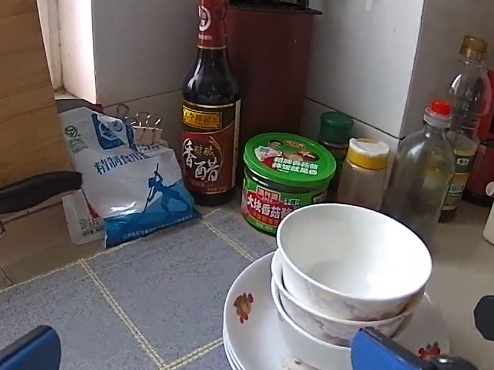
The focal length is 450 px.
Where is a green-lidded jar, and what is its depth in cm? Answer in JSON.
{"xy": [289, 171], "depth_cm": 45.9}
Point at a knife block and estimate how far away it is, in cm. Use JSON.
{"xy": [269, 38], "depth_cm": 47.6}
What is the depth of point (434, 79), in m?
0.456
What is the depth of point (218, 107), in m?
0.467
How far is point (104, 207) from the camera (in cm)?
46.5
